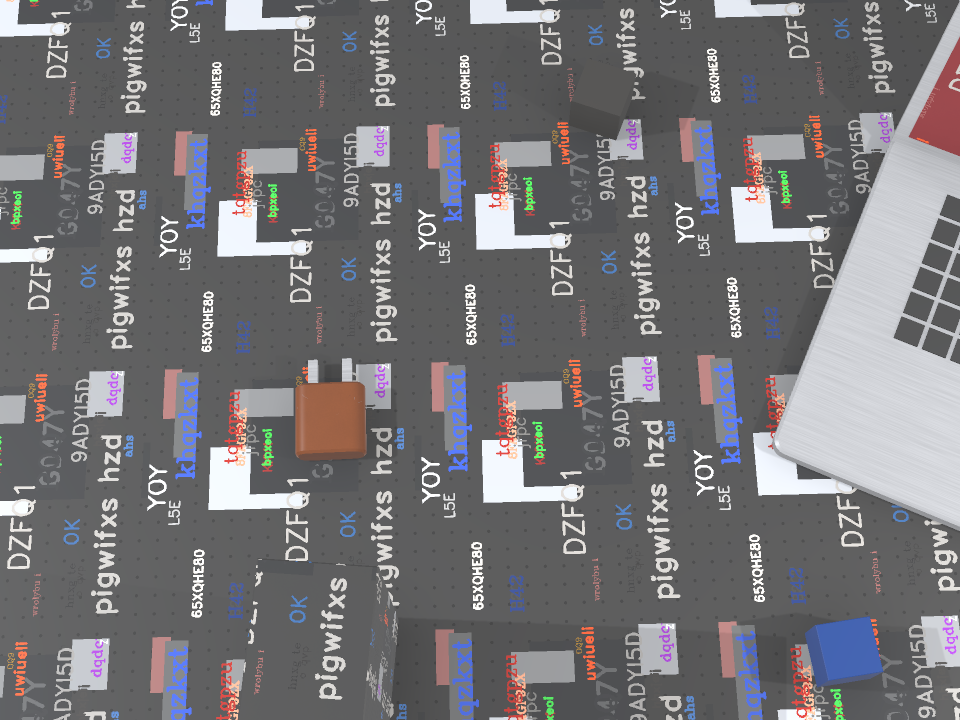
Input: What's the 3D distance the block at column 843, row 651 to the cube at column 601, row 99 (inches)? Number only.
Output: 15.3
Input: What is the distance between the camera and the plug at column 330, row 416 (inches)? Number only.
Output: 37.0
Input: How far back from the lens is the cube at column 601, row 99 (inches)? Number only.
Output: 39.2
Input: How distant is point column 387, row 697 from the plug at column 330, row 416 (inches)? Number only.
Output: 7.1
